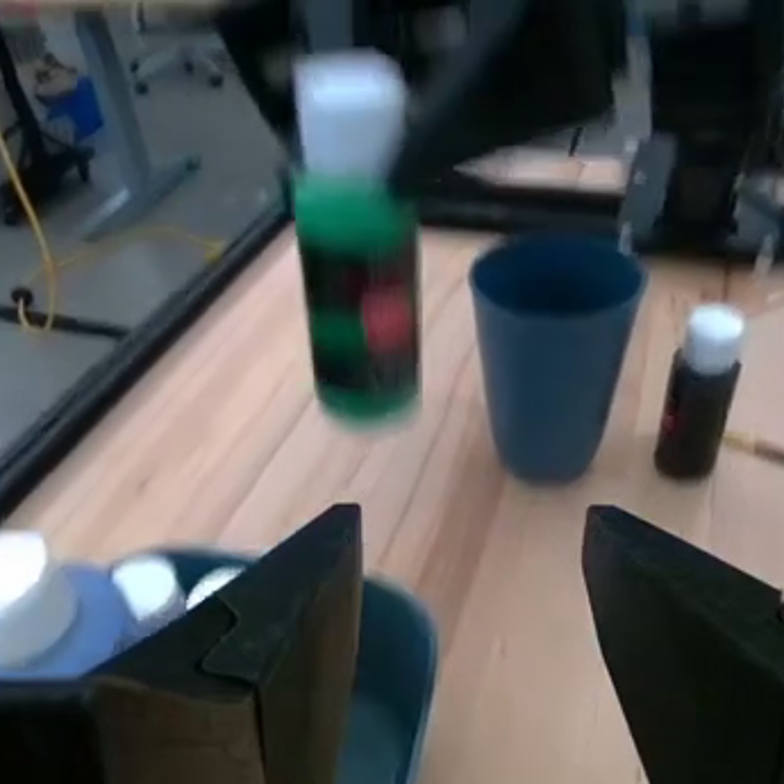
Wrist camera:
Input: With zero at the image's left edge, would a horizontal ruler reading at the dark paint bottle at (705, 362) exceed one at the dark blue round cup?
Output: yes
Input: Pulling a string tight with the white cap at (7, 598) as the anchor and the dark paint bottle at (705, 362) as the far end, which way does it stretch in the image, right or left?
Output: right
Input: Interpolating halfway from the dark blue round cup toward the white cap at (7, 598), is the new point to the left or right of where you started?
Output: left
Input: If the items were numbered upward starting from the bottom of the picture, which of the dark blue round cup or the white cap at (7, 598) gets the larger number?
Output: the dark blue round cup
